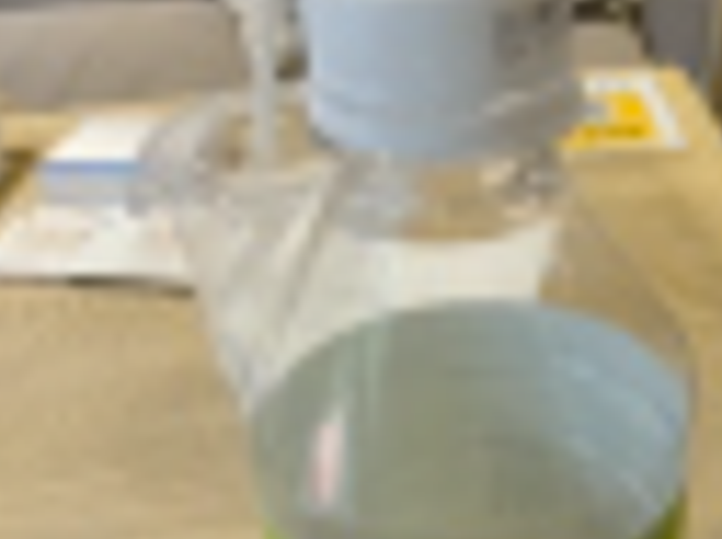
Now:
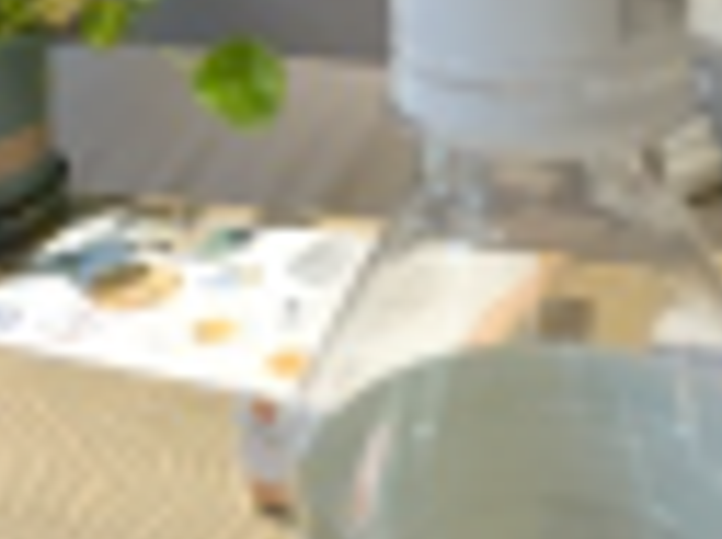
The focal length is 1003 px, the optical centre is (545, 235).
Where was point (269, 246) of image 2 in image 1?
out of view
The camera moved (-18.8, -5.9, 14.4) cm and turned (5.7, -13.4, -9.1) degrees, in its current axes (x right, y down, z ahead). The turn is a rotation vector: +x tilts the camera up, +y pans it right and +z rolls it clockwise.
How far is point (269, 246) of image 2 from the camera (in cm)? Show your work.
Match in image 1: out of view, so can't triangulate
Depth by eye: about 51.9 cm
